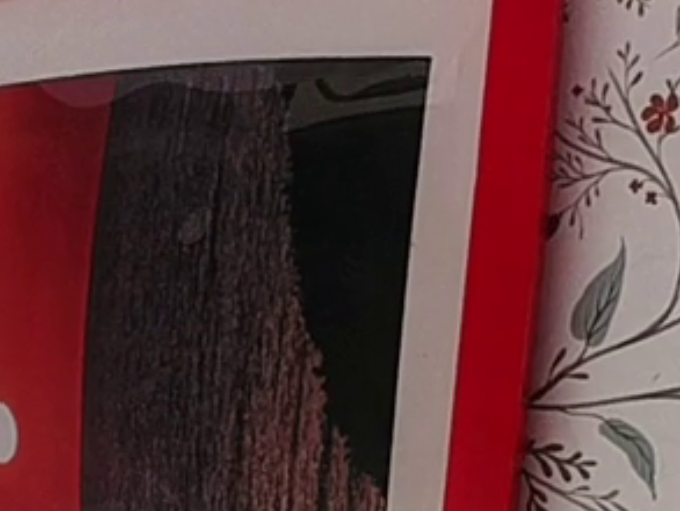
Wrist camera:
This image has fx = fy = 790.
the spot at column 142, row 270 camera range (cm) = 29
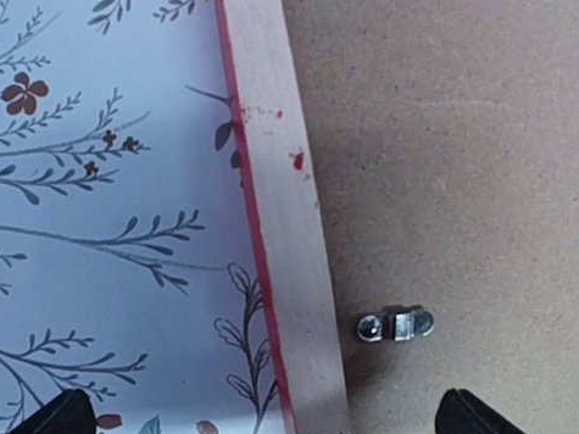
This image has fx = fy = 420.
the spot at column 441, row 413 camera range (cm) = 10
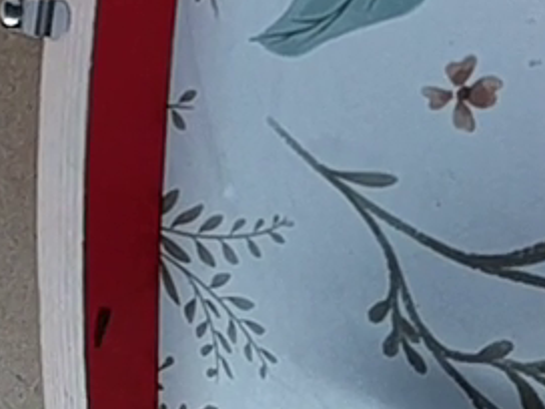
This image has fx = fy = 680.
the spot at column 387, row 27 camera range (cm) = 10
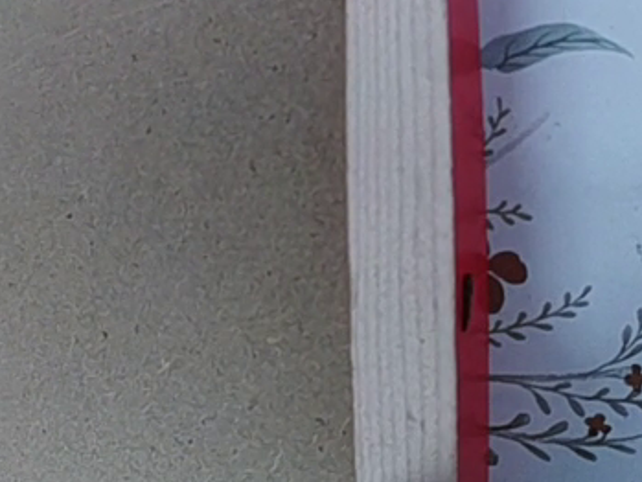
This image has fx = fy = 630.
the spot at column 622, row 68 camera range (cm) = 9
